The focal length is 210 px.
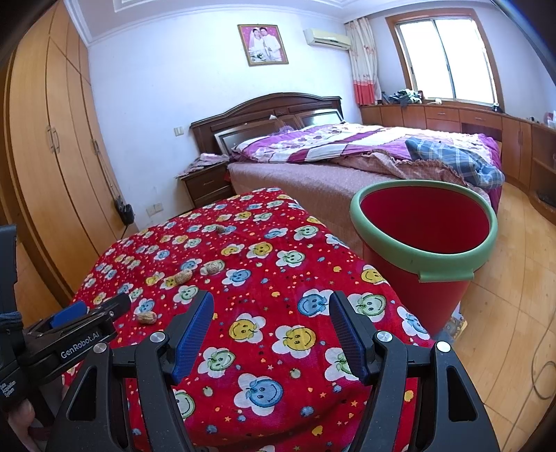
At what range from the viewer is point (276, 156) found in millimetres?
1482

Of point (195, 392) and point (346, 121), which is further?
point (346, 121)

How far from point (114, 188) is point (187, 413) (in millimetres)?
1984

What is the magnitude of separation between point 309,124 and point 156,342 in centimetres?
279.8

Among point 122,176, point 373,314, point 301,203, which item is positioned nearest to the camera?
point 373,314

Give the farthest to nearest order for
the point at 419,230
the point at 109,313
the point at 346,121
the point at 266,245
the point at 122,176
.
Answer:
the point at 346,121, the point at 122,176, the point at 419,230, the point at 266,245, the point at 109,313

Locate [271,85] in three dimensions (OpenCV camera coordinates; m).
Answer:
(-0.027, -1.810, 2.092)

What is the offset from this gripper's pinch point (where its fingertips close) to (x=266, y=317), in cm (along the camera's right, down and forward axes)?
(-0.9, 4.3, 7.5)

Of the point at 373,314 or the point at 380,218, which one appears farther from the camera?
the point at 380,218

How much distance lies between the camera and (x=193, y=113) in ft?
5.989

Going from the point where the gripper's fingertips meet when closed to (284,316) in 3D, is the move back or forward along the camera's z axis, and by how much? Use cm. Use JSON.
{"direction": "forward", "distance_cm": 7.0}

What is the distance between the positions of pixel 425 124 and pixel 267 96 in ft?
6.850

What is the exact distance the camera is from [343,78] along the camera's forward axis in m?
2.500

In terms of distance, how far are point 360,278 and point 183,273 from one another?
23.5cm

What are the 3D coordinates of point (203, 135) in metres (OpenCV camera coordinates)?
(-0.713, -1.046, 1.942)

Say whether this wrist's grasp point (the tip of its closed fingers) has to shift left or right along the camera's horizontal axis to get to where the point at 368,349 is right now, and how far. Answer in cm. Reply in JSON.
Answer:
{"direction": "right", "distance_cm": 3.4}

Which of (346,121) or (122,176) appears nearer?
(122,176)

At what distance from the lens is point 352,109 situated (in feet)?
9.061

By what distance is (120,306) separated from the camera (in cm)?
14.9

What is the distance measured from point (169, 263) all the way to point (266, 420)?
0.314m

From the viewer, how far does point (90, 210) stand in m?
0.891

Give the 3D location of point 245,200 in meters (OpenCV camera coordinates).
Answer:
(-0.071, -0.097, 0.541)

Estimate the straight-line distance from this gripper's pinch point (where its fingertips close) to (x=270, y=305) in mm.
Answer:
92

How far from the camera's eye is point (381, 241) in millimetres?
231

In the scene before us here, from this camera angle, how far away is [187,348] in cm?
7.5

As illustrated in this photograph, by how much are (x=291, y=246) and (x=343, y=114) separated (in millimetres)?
3217

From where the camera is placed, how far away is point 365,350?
67 millimetres
